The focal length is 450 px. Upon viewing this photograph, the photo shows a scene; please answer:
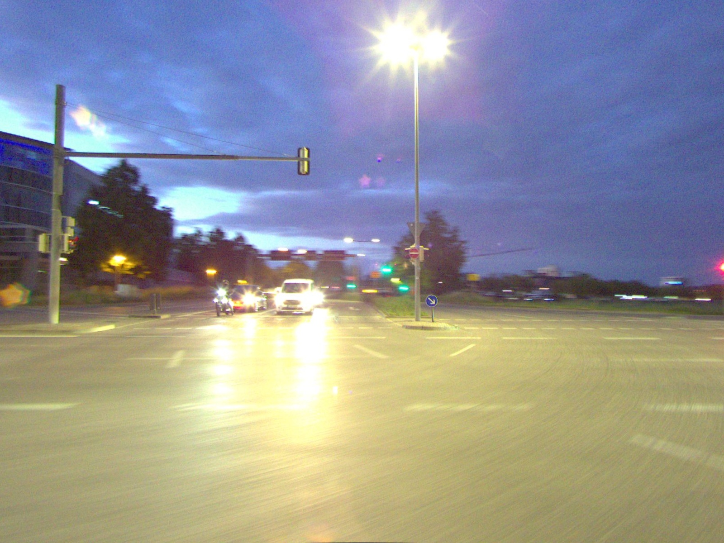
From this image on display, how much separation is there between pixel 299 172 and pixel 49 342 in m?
9.08

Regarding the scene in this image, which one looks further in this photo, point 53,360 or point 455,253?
point 455,253

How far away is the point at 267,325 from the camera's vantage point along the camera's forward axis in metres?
16.2

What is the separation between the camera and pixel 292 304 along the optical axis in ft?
72.9

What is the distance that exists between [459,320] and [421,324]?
13.8 ft

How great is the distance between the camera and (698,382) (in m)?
7.06

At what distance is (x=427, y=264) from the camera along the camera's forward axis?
55770mm

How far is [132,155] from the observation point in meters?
15.5

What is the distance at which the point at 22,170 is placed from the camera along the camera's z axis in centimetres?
4451

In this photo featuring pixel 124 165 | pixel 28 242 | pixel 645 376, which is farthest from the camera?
pixel 124 165

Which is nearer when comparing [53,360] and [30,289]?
[53,360]

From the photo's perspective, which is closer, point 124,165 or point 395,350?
point 395,350

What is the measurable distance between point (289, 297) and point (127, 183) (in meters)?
27.6

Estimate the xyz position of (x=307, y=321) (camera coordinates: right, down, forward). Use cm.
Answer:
(-220, 195, 1820)

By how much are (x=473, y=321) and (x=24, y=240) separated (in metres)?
37.1

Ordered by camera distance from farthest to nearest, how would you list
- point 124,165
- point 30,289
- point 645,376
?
1. point 124,165
2. point 30,289
3. point 645,376

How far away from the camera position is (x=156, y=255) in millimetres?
46984

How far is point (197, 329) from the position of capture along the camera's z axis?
14.7 metres

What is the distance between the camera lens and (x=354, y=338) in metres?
12.5

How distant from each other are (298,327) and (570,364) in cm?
943

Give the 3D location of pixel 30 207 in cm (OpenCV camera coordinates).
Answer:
(-3372, -626, 4558)

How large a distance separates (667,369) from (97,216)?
43.3m

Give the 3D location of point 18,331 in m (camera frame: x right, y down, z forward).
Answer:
(-10.34, 1.75, 13.45)
